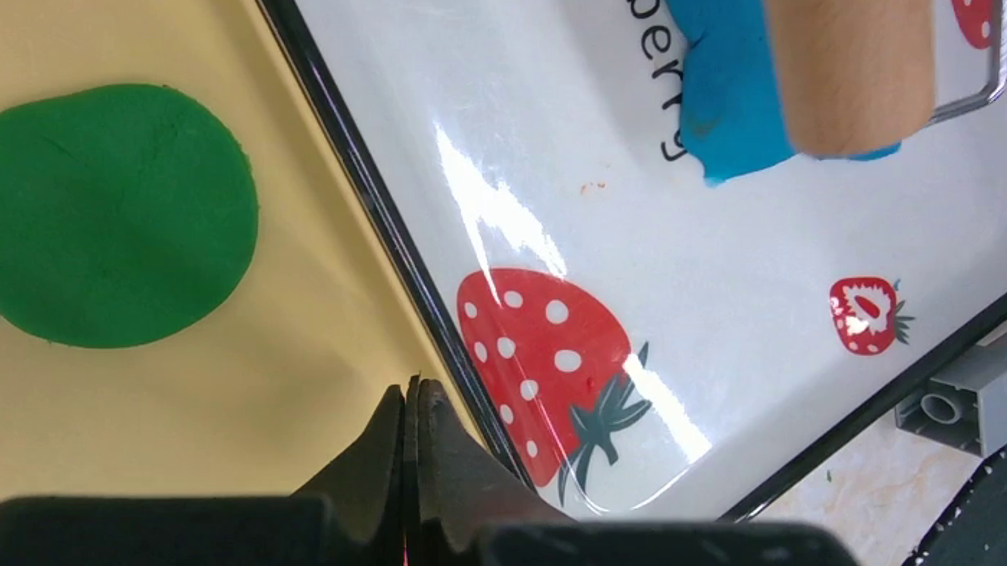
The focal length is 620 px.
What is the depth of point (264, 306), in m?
0.160
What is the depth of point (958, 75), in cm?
22.8
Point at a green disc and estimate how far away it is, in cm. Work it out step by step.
Position in the image: (103, 199)
Edges: (77, 94), (131, 345)
Apparent size = √((131 - 77)² + (345 - 94)²) = 257 px
True size ≈ 5.7 cm
Depth = focal length × true size / apparent size = 620 × 5.7 / 257 = 13.8 cm
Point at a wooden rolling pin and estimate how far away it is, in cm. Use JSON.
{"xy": [849, 16], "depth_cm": 13.2}
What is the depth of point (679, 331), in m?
0.208
